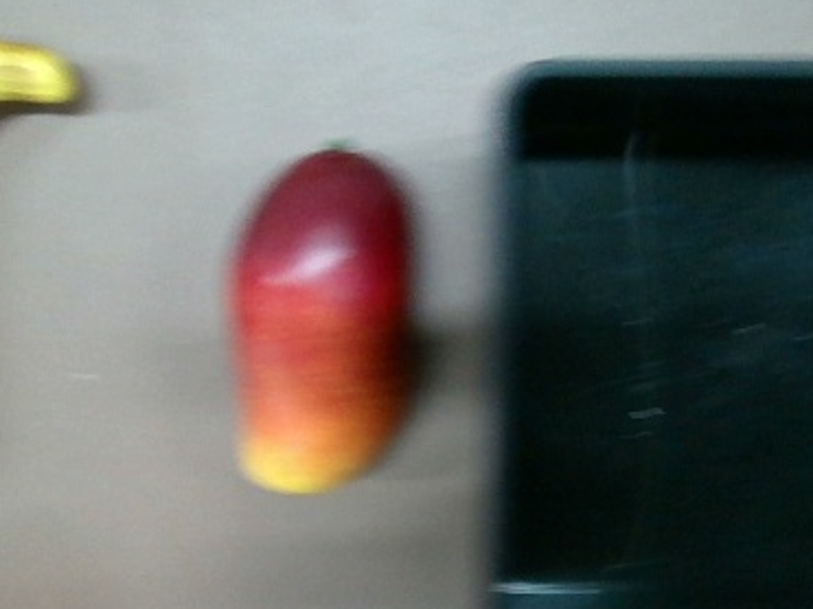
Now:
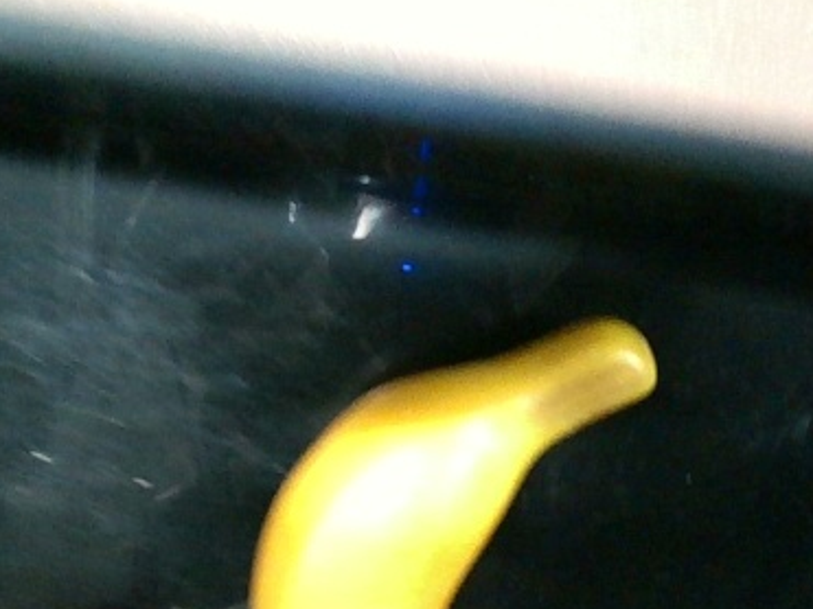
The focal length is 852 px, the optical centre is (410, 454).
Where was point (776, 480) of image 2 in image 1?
out of view
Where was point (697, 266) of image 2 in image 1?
out of view
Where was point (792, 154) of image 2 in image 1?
out of view
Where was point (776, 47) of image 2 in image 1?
out of view
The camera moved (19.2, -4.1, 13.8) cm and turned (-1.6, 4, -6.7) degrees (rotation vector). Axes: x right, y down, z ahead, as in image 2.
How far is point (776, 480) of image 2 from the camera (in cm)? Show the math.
Same point in image 1: out of view, so can't triangulate
Depth ≈ 18.7 cm
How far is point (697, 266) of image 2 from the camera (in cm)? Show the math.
Same point in image 1: out of view, so can't triangulate
Depth ≈ 17.2 cm
